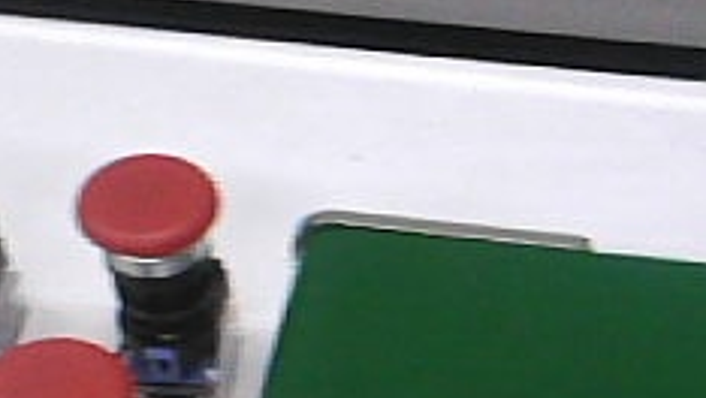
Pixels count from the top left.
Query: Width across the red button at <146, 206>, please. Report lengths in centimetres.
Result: 3.6 centimetres
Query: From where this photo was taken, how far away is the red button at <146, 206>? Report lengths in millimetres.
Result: 394 millimetres
